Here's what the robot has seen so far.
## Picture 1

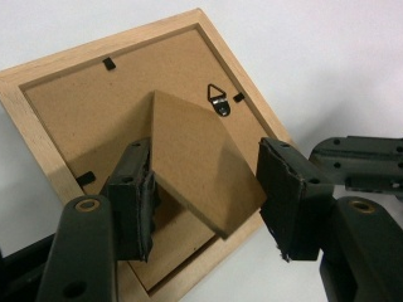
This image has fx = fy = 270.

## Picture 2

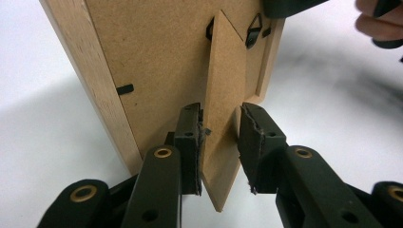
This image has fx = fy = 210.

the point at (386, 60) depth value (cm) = 25.9
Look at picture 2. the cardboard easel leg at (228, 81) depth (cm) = 9.5
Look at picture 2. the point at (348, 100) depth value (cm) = 20.9
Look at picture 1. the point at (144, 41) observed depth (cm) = 14.1
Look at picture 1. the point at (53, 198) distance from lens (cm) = 12.9
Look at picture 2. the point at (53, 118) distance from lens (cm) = 14.3
